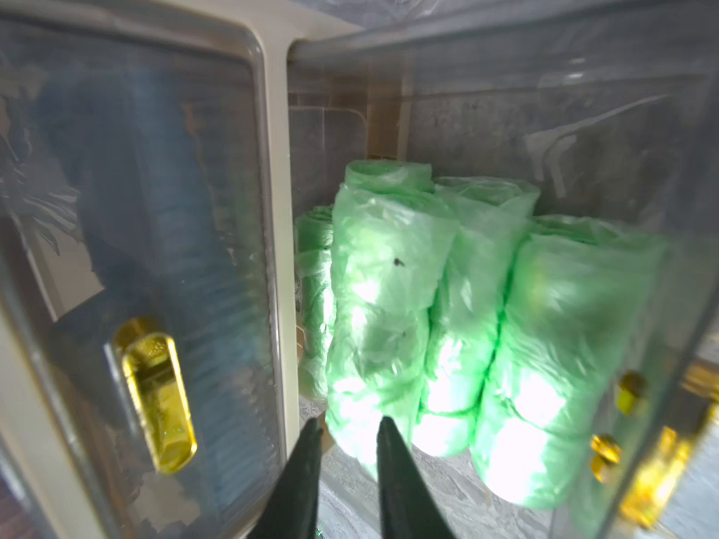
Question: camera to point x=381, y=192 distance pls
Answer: Approximately 107 mm

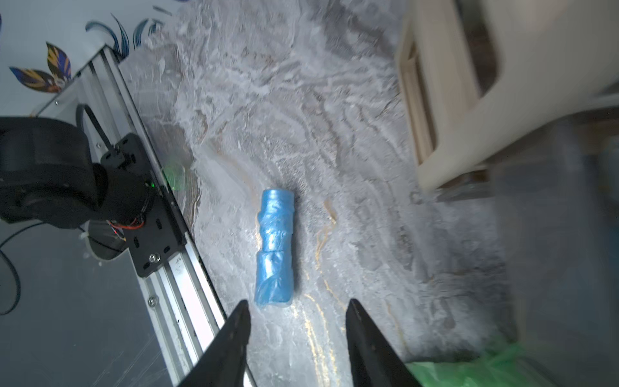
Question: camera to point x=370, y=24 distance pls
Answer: Approximately 278 mm

